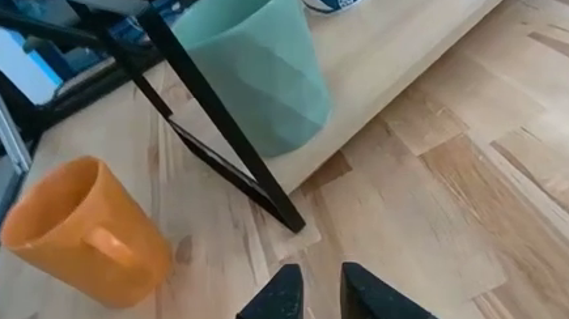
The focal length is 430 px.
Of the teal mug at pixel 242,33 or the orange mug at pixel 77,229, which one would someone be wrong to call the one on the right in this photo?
The orange mug.
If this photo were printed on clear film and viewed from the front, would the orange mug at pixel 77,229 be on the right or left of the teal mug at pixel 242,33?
Left.
